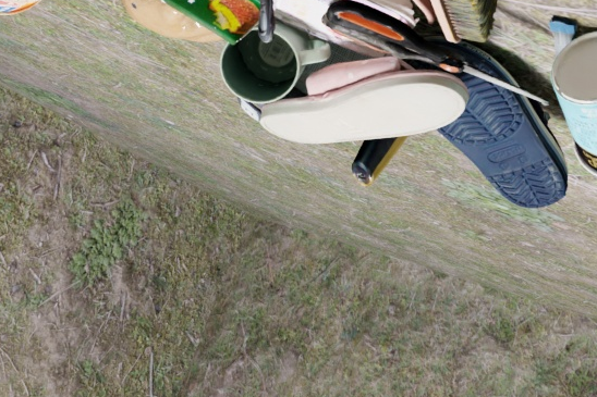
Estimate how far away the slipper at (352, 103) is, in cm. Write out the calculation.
Opposite edges: (261, 126), (468, 92)
Real span parallel to the image plane: about 22.3 cm
Span in pixels = sqrt((468 - 261)^2 + (126 - 92)^2) = 210 px
Focal length: about 1000 px
Distance from the camera = focal length * real span / span in pixels = 1000 * 22.3 / 210 = 106.2 cm
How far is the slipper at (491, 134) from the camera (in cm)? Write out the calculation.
Opposite edges: (430, 43), (567, 183)
Real span parallel to the image plane: about 21.8 cm
Span in pixels = sqrt((567 - 430)^2 + (183 - 43)^2) = 196 px
Distance from the camera = focal length * real span / span in pixels = 1000 * 21.8 / 196 = 111.2 cm
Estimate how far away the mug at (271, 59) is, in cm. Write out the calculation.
Opposite edges: (234, 94), (304, 32)
Real span parallel to the image plane: about 10.0 cm
Span in pixels = sqrt((304 - 234)^2 + (94 - 32)^2) = 94 px
Distance from the camera = focal length * real span / span in pixels = 1000 * 10.0 / 94 = 106.4 cm
